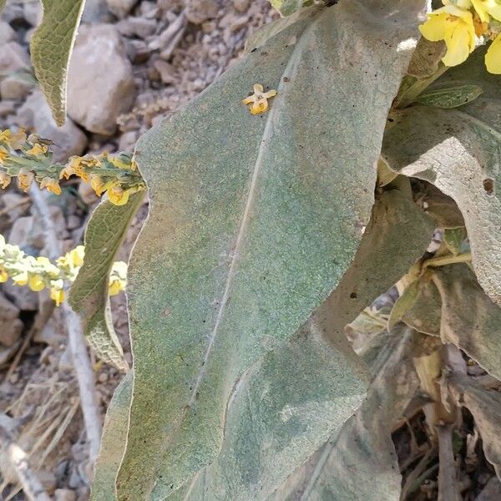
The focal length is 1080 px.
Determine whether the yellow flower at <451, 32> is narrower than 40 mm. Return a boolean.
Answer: True
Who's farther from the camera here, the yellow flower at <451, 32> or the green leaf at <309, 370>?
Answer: green leaf
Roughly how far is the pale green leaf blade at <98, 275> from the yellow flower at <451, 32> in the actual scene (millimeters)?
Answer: 304
